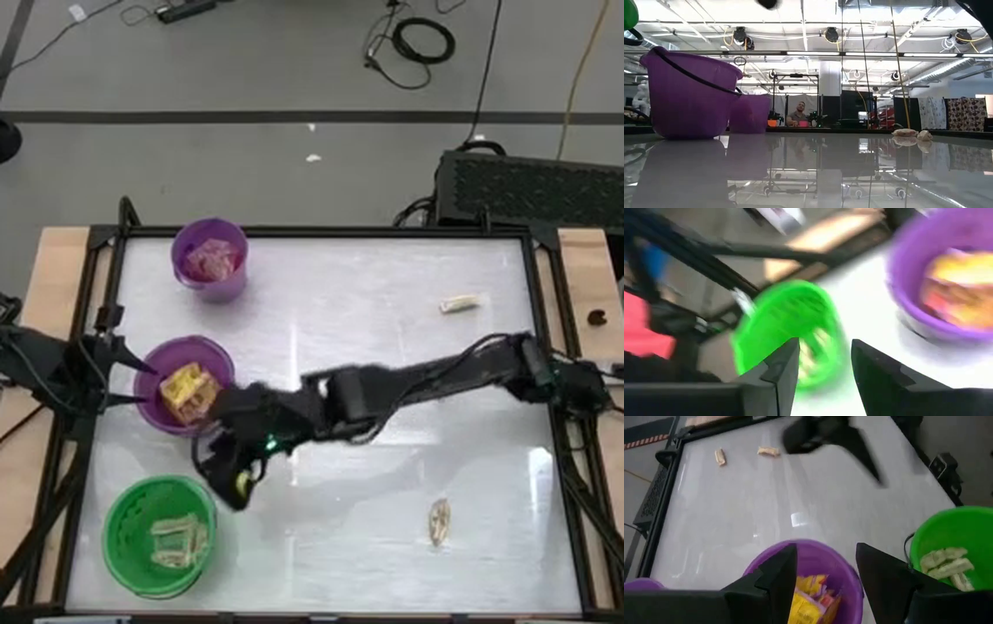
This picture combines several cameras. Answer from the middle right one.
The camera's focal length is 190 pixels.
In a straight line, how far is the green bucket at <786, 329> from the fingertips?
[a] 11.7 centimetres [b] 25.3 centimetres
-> b
